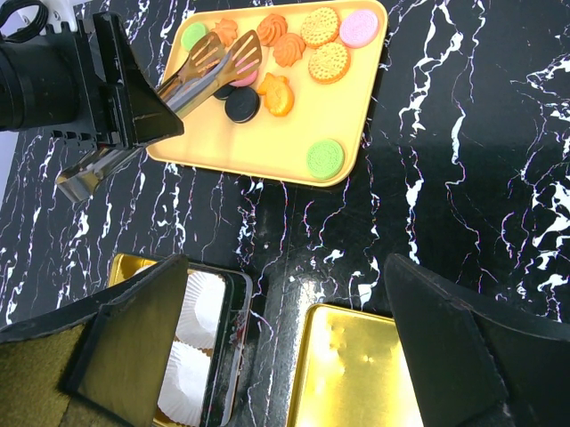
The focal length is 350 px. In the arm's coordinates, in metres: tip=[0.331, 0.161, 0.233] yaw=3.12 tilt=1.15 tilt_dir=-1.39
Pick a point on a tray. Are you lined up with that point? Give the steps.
Tray: at (265, 147)
Spot straight below the gripper: (380, 284)
Offset right in the image: about -0.124 m
Offset up in the image: about 0.166 m
Image right, in the arm's axes = (cos(yaw), sin(yaw)) = (cos(3.12), sin(3.12)) = (-1.000, 0.022)
Image up, in the arm's axes = (-sin(yaw), cos(yaw)) = (-0.022, -1.000)
Move = offset right * image right + offset up * image up = -0.124 * (-1.000, 0.022) + 0.166 * (-0.022, -1.000) = (0.120, -0.169) m
Goal = tip + move = (0.331, 0.161) + (0.120, -0.169) = (0.451, -0.008) m
Length of the move = sqrt(0.120^2 + (-0.169)^2) = 0.207 m
Lined up (within 0.02 m)? 0.207 >= 0.02, so no
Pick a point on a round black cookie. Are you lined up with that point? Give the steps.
Round black cookie: at (242, 104)
Spot straight below the gripper: (380, 284)
Offset right in the image: about -0.150 m
Offset up in the image: about 0.224 m
Image right, in the arm's axes = (cos(yaw), sin(yaw)) = (cos(3.12), sin(3.12)) = (-1.000, 0.022)
Image up, in the arm's axes = (-sin(yaw), cos(yaw)) = (-0.022, -1.000)
Move = offset right * image right + offset up * image up = -0.150 * (-1.000, 0.022) + 0.224 * (-0.022, -1.000) = (0.145, -0.227) m
Goal = tip + move = (0.331, 0.161) + (0.145, -0.227) = (0.476, -0.066) m
Length of the move = sqrt(0.145^2 + (-0.227)^2) = 0.269 m
Lined up (within 0.02 m)? 0.269 >= 0.02, so no
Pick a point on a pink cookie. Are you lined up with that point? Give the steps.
Pink cookie: at (359, 28)
Spot straight below the gripper: (380, 284)
Offset right in the image: about 0.000 m
Offset up in the image: about 0.282 m
Image right, in the arm's axes = (cos(yaw), sin(yaw)) = (cos(3.12), sin(3.12)) = (-1.000, 0.022)
Image up, in the arm's axes = (-sin(yaw), cos(yaw)) = (-0.022, -1.000)
Move = offset right * image right + offset up * image up = 0.000 * (-1.000, 0.022) + 0.282 * (-0.022, -1.000) = (-0.006, -0.282) m
Goal = tip + move = (0.331, 0.161) + (-0.006, -0.282) = (0.325, -0.121) m
Length of the move = sqrt((-0.006)^2 + (-0.282)^2) = 0.282 m
Lined up (within 0.02 m)? 0.282 >= 0.02, so no
